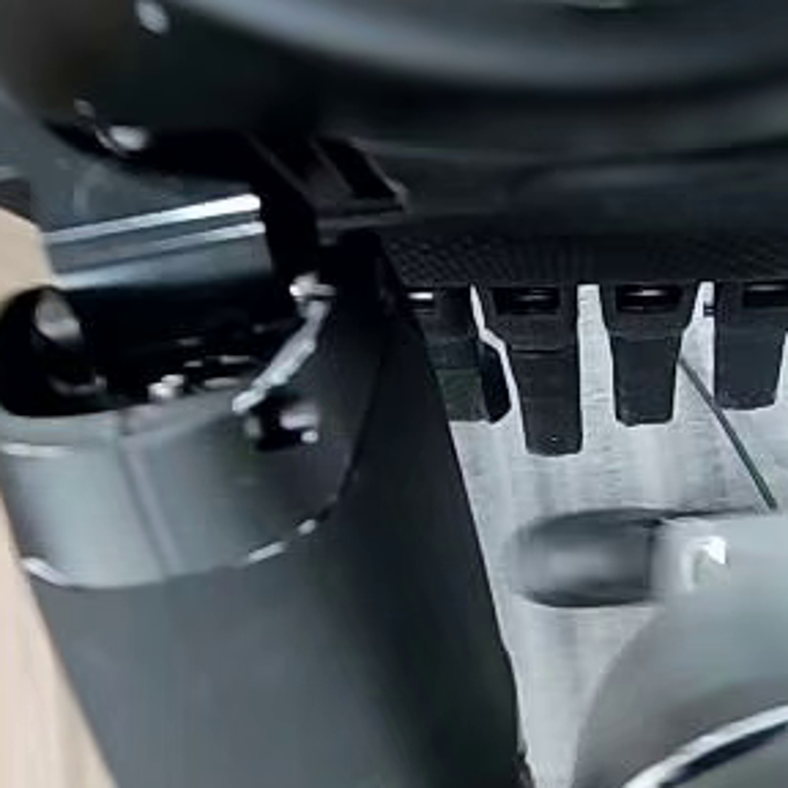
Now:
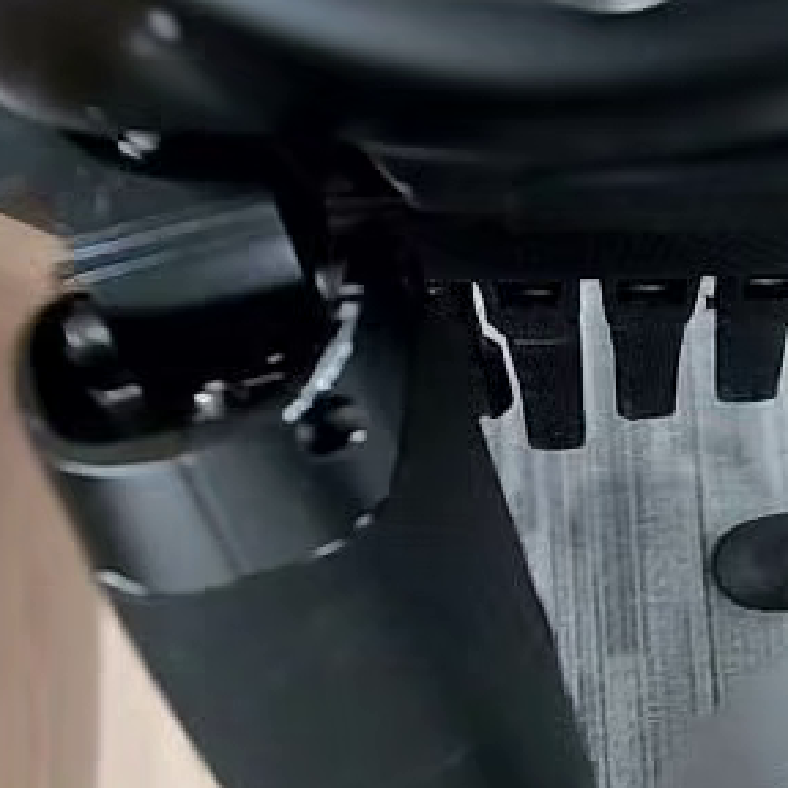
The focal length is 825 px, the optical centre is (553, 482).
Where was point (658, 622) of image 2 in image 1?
hidden
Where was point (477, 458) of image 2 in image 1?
on the gripper
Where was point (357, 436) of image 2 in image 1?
moved
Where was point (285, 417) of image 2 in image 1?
moved
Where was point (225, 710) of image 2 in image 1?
on the gripper
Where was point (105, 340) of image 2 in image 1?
on the gripper
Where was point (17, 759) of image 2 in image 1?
out of view
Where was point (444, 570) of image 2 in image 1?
on the gripper
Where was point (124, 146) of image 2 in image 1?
on the gripper
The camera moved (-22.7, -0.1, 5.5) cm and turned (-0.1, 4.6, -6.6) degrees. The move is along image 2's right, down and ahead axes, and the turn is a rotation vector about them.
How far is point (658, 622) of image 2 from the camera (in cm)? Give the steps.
In image 1: hidden, so can't triangulate
Depth ≈ 58.3 cm
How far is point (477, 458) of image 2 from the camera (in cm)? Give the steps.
In image 1: it moves with the camera, so can't triangulate
Depth ≈ 6.8 cm
